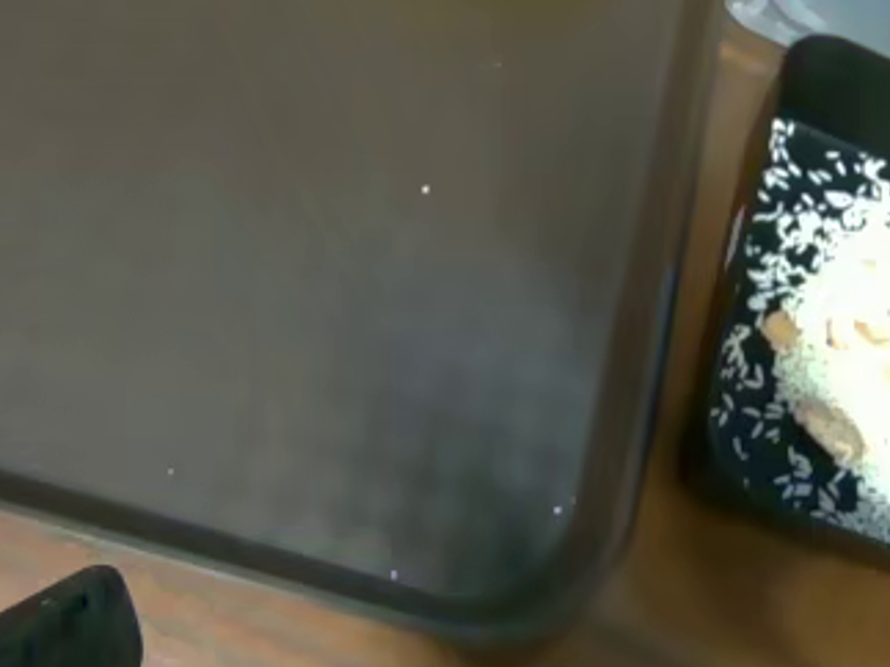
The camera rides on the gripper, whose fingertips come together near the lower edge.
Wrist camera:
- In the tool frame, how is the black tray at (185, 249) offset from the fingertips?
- left: 4.6 inches, down: 1.1 inches, forward: 7.4 inches
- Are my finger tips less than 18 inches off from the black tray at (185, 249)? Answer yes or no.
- yes
